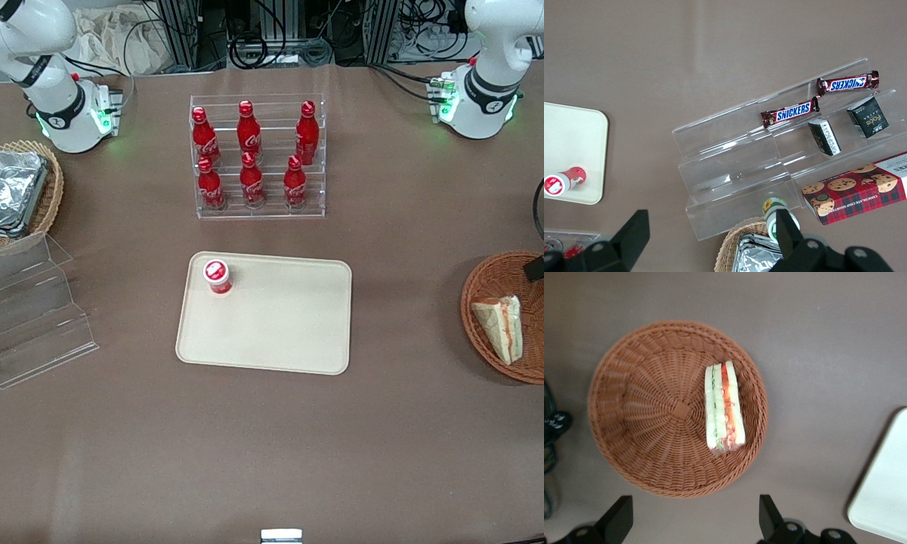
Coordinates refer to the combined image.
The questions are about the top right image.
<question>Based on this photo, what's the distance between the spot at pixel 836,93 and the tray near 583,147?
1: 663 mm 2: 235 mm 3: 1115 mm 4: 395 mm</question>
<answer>1</answer>
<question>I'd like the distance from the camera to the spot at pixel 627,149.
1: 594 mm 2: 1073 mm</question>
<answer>1</answer>
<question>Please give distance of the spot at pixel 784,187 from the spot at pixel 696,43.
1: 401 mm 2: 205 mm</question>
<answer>1</answer>
